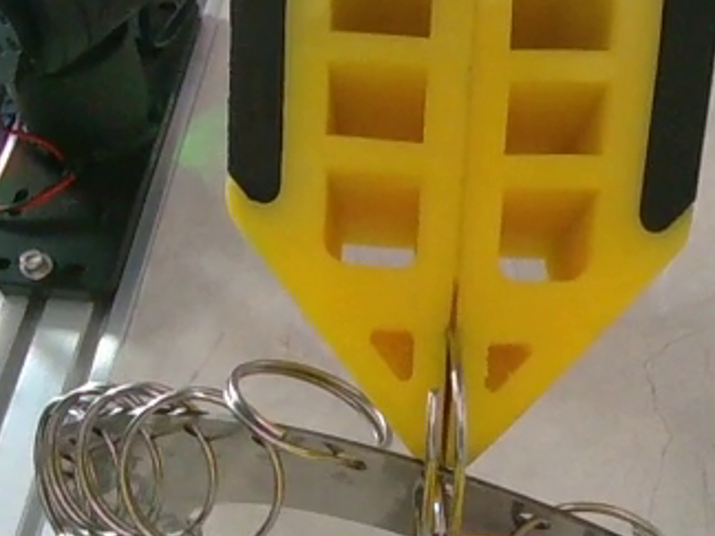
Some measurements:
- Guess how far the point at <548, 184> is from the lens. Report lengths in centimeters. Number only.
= 9.2
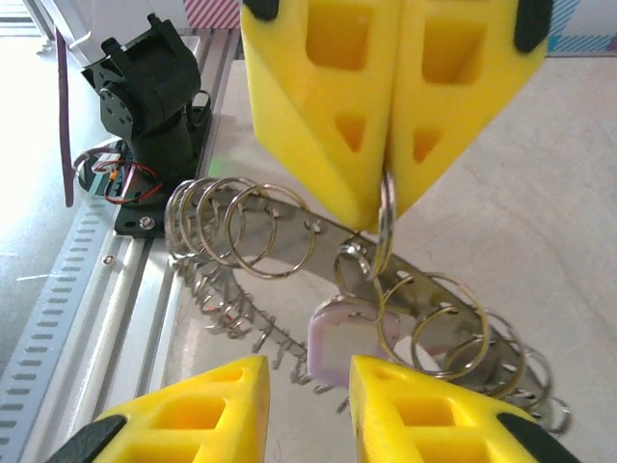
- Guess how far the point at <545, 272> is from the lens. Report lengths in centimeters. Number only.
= 34.7
